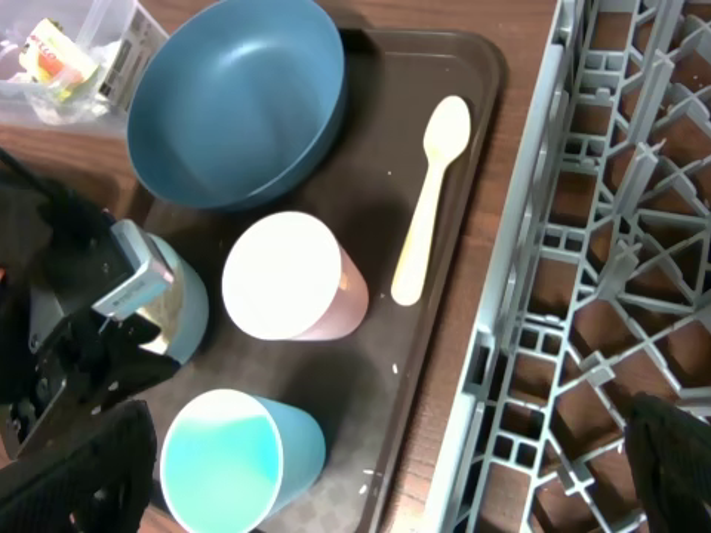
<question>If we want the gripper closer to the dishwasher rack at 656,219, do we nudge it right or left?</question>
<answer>right</answer>
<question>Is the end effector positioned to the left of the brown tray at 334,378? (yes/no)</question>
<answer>No.</answer>
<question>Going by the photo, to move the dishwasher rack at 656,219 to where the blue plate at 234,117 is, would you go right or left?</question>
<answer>left</answer>
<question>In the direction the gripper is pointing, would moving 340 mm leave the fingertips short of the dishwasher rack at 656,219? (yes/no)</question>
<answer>No.</answer>
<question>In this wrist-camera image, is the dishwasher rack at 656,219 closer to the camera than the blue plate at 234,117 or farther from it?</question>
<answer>closer</answer>
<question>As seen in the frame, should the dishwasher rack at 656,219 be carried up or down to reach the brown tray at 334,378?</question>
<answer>down</answer>
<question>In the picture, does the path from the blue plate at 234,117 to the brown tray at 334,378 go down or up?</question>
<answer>down</answer>
